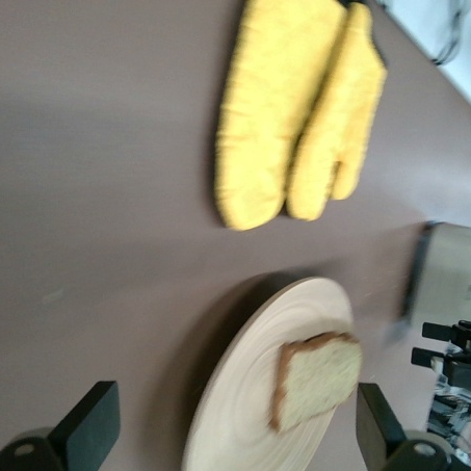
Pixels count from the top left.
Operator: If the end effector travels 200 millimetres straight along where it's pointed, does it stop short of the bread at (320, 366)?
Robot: yes
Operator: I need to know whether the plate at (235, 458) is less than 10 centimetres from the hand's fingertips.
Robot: no
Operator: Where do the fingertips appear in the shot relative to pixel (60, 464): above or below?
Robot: In the shot, the fingertips are above pixel (60, 464).
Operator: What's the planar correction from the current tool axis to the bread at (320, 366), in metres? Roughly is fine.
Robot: You'd move 0.08 metres right and 0.11 metres down.
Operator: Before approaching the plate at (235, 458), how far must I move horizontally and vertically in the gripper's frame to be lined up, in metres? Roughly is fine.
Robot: It's 0.02 metres left and 0.19 metres down.
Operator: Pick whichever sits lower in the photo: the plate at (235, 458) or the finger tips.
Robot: In the photo, the plate at (235, 458) appears lower than the finger tips.
